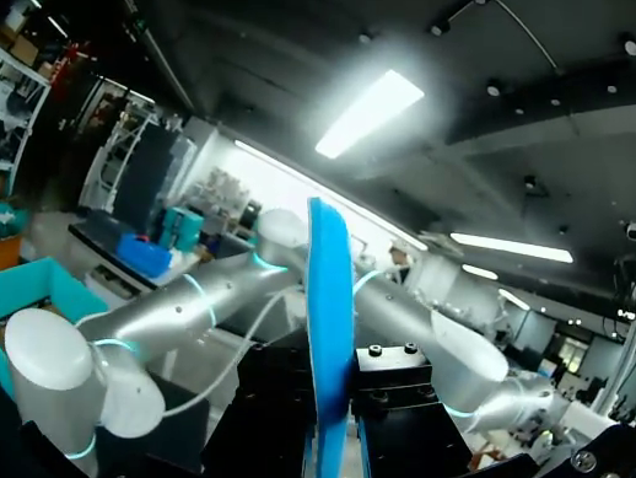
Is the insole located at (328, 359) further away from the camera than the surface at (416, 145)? no
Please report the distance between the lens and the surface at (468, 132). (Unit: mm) 2235
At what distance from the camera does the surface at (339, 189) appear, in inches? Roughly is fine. 213
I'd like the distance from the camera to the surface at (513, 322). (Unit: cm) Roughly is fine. 487
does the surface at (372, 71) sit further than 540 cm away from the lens no
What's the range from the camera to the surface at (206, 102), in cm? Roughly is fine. 501
